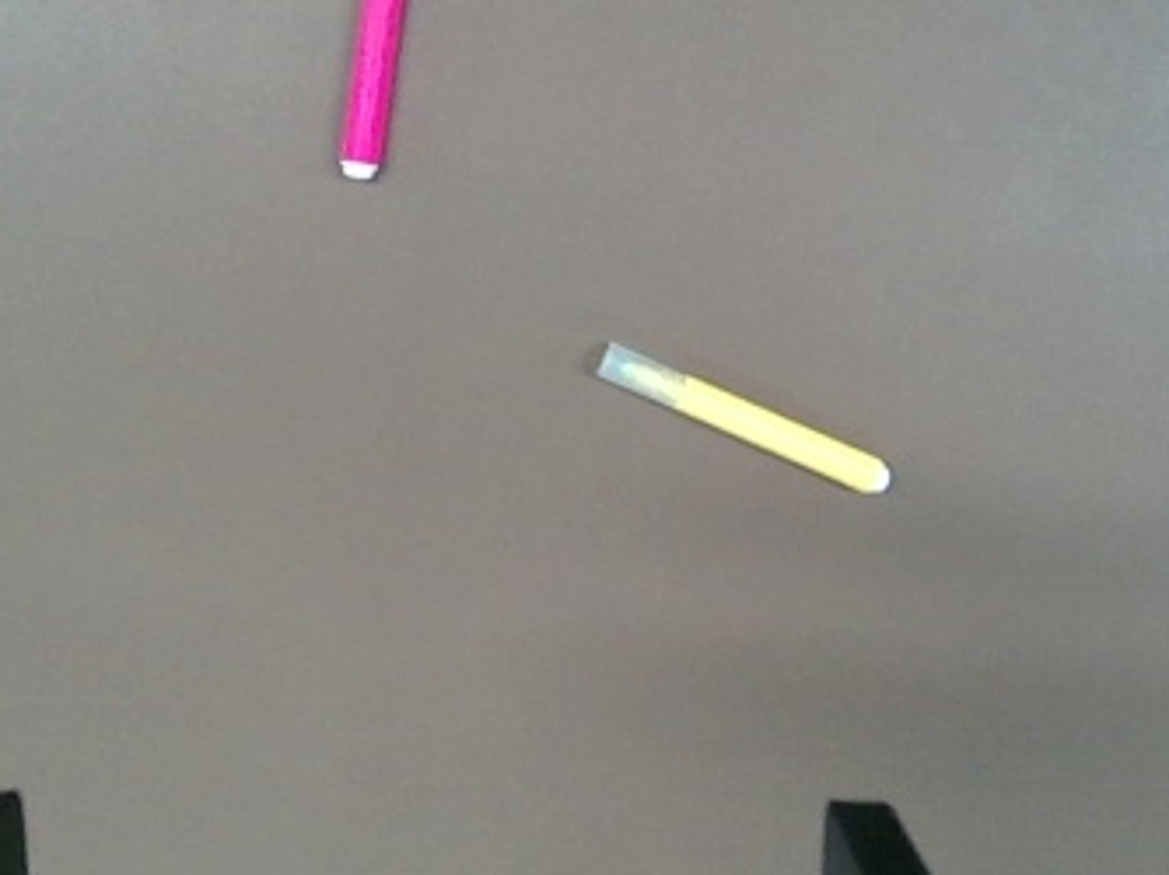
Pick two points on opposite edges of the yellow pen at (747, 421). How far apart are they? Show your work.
True size ≈ 13.5 cm
Edge pixels: (602, 357), (890, 485)
Size in pixels = √((890 - 602)² + (485 - 357)²) = 315 px
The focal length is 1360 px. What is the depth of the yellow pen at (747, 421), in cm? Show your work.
Distance from the camera = focal length × true size / size in pixels = 1360 × 13.5 / 315 = 58.3 cm
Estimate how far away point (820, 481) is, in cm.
58.2
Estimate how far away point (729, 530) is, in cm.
58.5
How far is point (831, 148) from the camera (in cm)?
56.2
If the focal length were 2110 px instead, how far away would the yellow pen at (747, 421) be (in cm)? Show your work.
Distance from the camera = focal length × true size / size in pixels = 2110 × 13.5 / 315 = 90.4 cm
